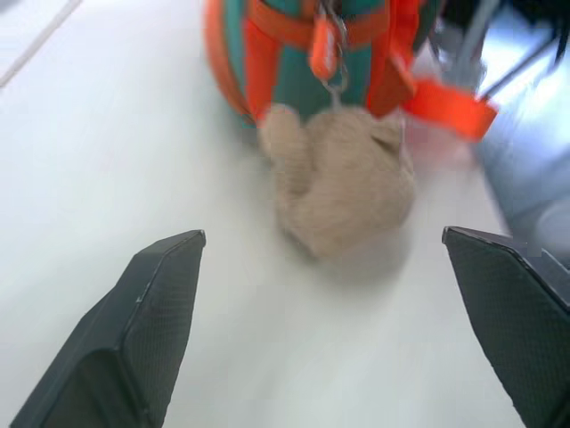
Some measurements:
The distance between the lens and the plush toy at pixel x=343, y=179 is 16.8 centimetres.
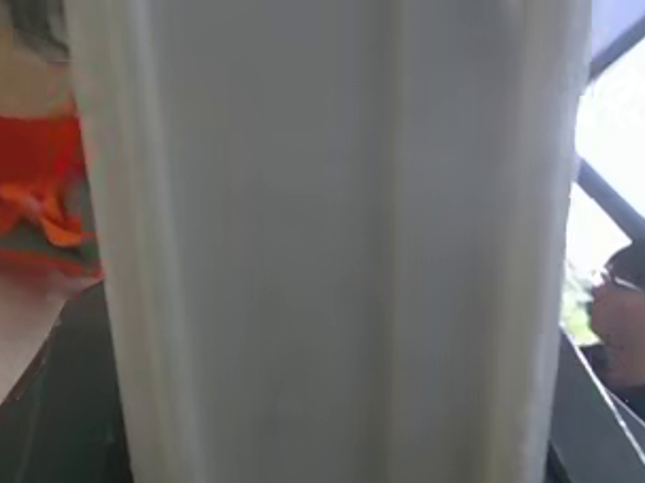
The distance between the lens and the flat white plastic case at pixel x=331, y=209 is 5.7 centimetres.
